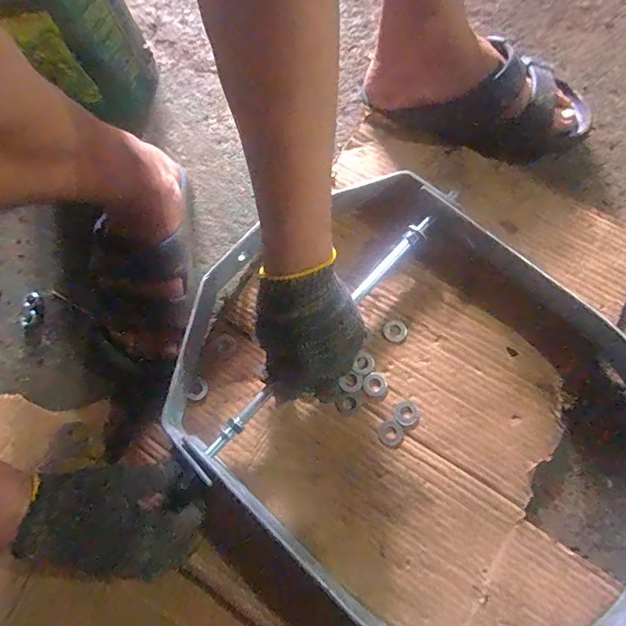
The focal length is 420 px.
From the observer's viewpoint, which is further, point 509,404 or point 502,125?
point 502,125

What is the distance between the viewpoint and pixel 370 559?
41.7cm

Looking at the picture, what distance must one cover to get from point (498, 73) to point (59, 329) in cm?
58.4

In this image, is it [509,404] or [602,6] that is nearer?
[509,404]

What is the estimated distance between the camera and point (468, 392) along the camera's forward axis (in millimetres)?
454

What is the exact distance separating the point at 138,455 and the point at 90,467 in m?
0.050

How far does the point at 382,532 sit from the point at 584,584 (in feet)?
0.652

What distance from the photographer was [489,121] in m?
0.500

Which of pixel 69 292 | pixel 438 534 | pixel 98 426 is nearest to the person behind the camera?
pixel 438 534

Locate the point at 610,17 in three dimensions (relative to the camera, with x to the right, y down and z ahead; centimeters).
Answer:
(40.6, -40.3, 57.7)

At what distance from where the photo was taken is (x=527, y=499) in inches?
16.76

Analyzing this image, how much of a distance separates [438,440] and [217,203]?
0.385 meters

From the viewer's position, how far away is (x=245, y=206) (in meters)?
0.531

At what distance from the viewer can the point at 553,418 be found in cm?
44.3

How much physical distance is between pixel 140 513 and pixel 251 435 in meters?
0.134

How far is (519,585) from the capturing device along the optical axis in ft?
1.343

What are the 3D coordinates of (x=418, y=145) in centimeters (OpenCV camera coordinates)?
(13.2, -21.0, 53.2)

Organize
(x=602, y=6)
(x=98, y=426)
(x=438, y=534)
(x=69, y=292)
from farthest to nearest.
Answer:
(x=602, y=6)
(x=69, y=292)
(x=98, y=426)
(x=438, y=534)

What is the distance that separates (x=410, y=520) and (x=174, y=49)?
69.0 cm

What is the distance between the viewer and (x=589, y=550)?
41.8 cm

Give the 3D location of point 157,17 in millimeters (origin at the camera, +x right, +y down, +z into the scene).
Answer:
(-233, -442, 633)

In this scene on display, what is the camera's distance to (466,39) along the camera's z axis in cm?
45.8
